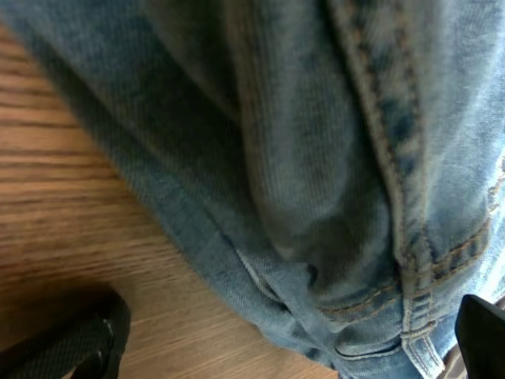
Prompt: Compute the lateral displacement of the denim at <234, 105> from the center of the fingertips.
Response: 1.1 cm left.

